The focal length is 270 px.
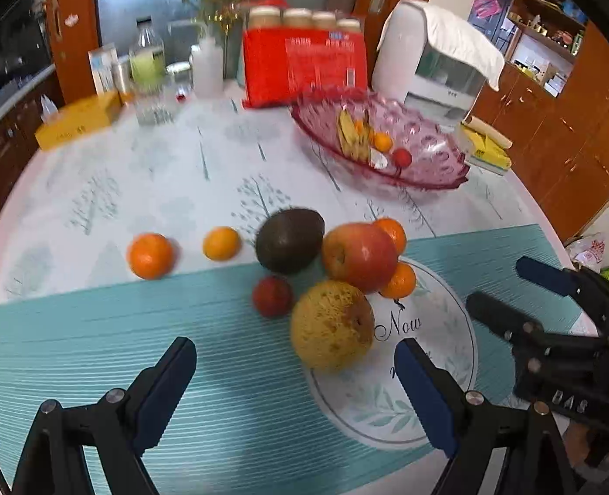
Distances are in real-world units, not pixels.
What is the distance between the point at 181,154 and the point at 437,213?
1.240 ft

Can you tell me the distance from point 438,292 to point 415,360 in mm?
220

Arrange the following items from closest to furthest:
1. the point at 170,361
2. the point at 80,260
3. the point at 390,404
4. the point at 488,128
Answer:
the point at 170,361
the point at 390,404
the point at 80,260
the point at 488,128

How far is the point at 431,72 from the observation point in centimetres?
44.2

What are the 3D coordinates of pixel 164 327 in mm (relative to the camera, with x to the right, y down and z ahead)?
(-123, 69, 205)

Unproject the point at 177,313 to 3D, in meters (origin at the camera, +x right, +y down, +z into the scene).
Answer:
(-0.114, 0.058, 0.215)

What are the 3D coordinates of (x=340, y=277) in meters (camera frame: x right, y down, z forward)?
(0.031, 0.025, 0.225)

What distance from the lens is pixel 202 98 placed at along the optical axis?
455 millimetres

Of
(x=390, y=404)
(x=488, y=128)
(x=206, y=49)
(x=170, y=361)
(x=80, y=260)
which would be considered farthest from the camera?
(x=488, y=128)

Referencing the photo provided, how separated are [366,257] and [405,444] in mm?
173

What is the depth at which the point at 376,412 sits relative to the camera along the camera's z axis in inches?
7.62

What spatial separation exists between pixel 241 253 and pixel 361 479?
241 millimetres

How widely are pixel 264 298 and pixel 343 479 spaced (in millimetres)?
170

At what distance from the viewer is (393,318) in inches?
9.83

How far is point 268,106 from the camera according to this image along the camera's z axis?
455 millimetres

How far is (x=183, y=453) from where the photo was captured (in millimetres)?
147

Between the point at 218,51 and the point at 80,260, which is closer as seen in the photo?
the point at 80,260

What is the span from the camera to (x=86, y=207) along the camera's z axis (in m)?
0.261

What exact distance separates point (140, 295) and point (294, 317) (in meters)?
0.149

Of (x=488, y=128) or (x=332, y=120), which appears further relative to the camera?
(x=488, y=128)

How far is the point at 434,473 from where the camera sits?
160 millimetres

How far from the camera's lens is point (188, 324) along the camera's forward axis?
8.32 inches

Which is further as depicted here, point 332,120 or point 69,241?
point 332,120
